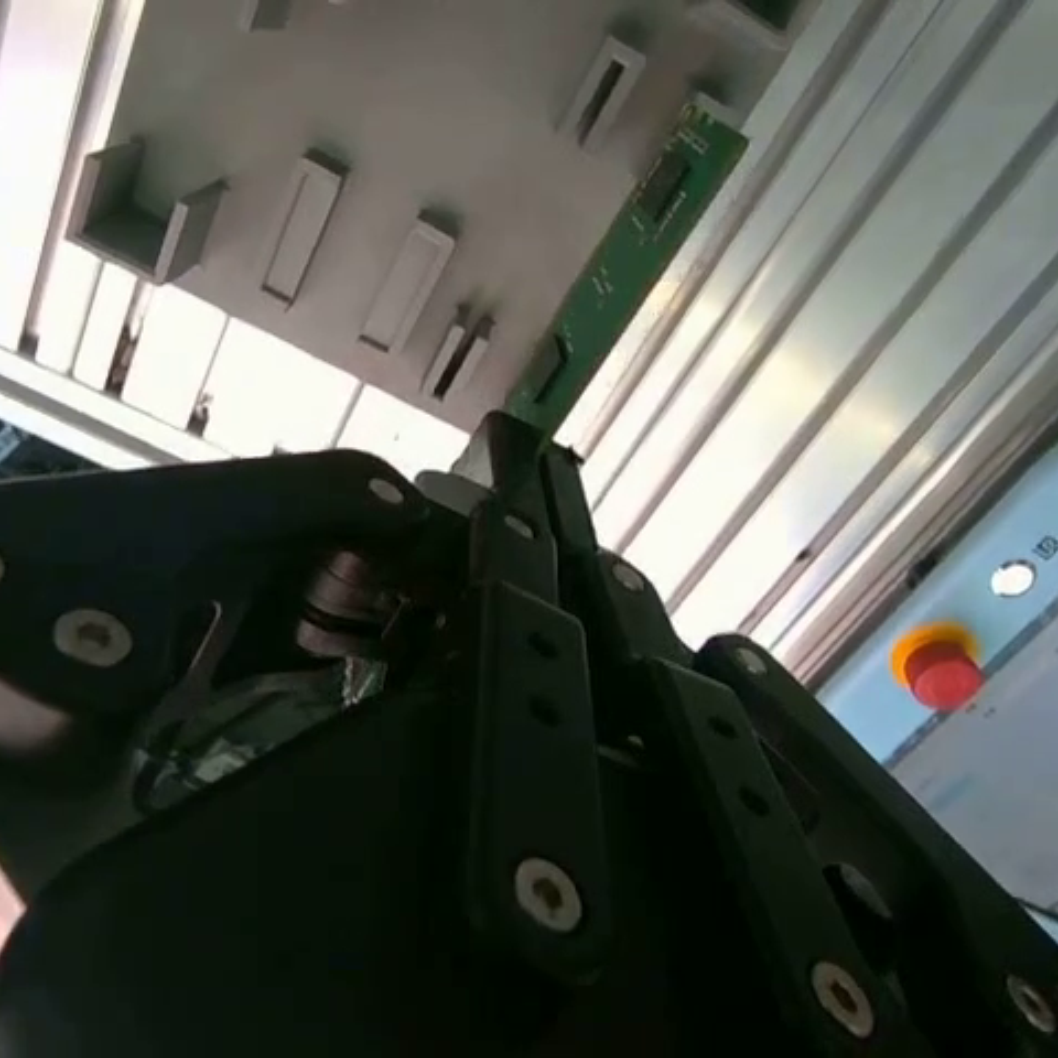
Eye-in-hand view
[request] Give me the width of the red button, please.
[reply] 2.7 cm
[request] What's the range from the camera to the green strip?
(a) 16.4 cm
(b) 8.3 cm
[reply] (a)
